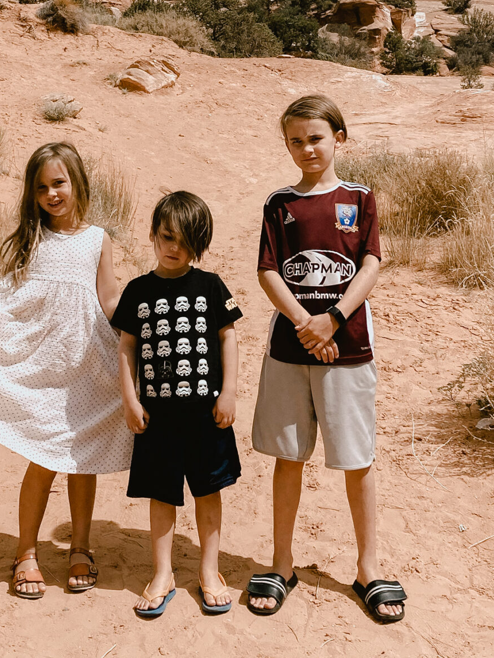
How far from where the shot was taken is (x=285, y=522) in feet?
9.35

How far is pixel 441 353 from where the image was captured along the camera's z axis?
4.91 m

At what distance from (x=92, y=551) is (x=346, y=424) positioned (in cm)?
127

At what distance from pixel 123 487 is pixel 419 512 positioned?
1387mm

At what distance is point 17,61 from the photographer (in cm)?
1046

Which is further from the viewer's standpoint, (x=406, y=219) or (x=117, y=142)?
(x=117, y=142)

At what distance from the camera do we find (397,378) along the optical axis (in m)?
4.68

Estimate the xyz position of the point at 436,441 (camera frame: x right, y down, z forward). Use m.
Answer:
(0.95, 0.54, 3.98)

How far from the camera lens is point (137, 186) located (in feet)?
25.6

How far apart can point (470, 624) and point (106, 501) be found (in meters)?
1.69

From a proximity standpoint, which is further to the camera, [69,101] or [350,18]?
[350,18]

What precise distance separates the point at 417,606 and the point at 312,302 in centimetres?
113

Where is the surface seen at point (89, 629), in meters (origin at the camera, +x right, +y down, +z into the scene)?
(-0.53, 0.97, 2.73)

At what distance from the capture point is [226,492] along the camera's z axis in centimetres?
376

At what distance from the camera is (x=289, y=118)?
2.54 m

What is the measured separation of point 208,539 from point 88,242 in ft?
3.74

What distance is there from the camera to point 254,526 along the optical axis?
11.5 ft

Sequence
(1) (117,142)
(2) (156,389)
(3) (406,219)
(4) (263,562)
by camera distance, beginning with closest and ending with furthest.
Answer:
(2) (156,389) → (4) (263,562) → (3) (406,219) → (1) (117,142)

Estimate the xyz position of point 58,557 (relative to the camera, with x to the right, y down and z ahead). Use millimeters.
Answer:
(-744, 872, 3168)

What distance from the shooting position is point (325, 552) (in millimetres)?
3222

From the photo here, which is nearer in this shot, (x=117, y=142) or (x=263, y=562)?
(x=263, y=562)

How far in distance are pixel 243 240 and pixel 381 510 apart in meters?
3.93

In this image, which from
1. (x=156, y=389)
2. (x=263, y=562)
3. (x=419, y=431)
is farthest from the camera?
(x=419, y=431)
